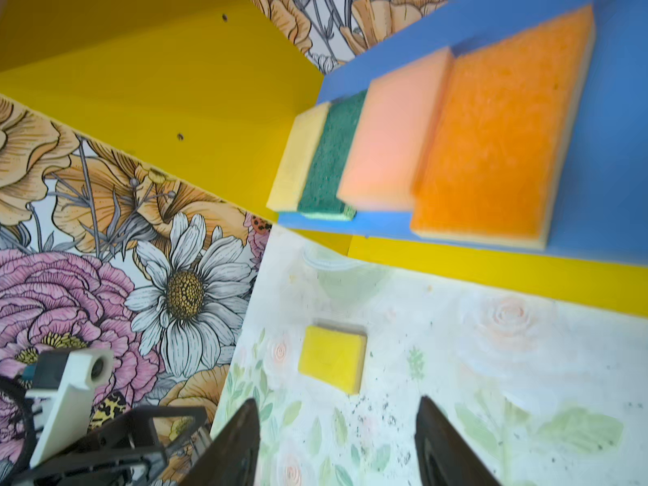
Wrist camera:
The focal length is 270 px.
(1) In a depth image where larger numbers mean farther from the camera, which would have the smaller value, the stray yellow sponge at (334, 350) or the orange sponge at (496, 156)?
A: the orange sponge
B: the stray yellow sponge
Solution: A: the orange sponge
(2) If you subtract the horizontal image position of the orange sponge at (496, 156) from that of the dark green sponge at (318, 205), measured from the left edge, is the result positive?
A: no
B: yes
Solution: A: no
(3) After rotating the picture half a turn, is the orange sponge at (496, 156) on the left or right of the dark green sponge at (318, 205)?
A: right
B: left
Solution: B: left
